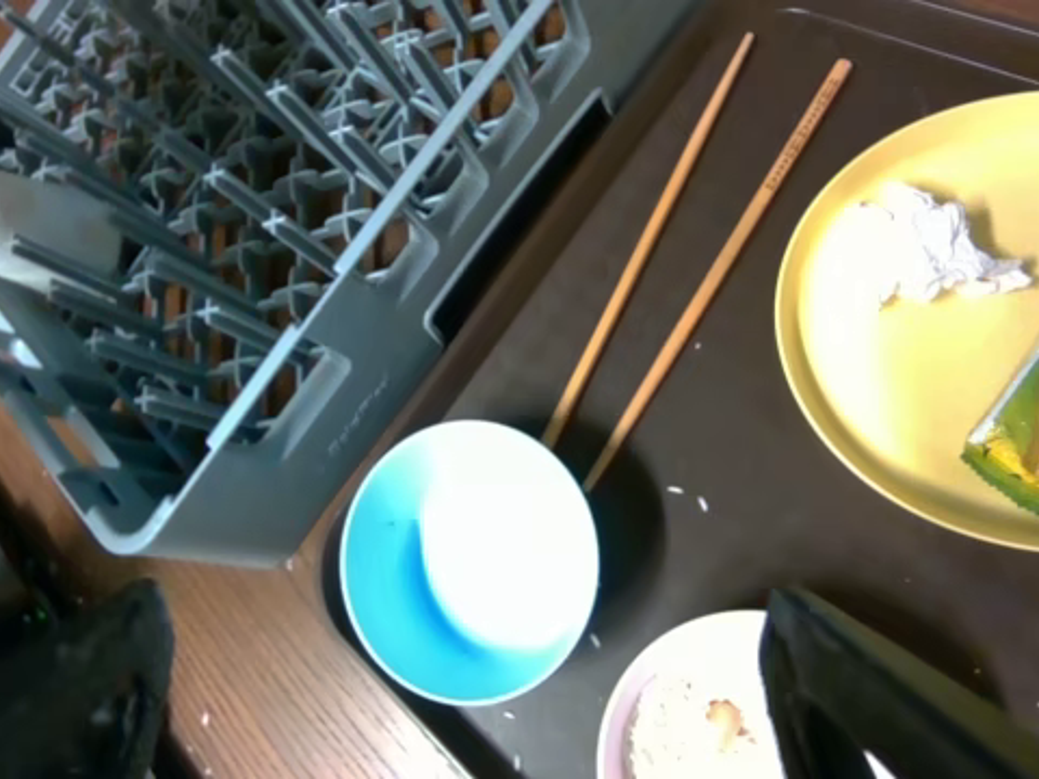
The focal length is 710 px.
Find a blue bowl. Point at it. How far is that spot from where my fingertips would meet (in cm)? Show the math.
Where the fingertips would meet: pixel (455, 644), depth ~ 9.5 cm
Blue bowl: pixel (470, 539), depth ~ 34.5 cm
Forward = object depth - fingertip depth = 34.5 - 9.5 = 25.0 cm
Right of the fingertips ~ 0.7 cm
Down from the fingertips ~ 4.1 cm
Total distance = sqrt(forward**2 + right**2 + down**2) = sqrt(25.0**2 + 0.7**2 + 4.1**2) = 25.3 cm
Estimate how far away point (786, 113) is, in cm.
33.8
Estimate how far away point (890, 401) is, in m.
0.29
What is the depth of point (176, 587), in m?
0.42
